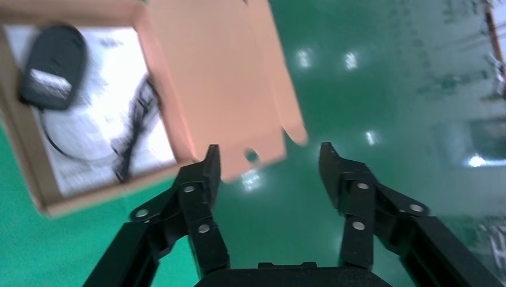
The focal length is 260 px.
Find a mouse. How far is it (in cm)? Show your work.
Location: (51, 60)
Edges: (40, 109), (71, 25)
Span in the image = √((71 − 40)² + (109 − 25)²) = 90 px
True span ≈ 10.6 cm
Distance = focal length × true span ÷ span in the image = 260 × 10.6 ÷ 90 = 30.6 cm
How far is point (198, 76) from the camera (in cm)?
38.9
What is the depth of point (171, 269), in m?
0.379
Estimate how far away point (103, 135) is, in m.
0.347
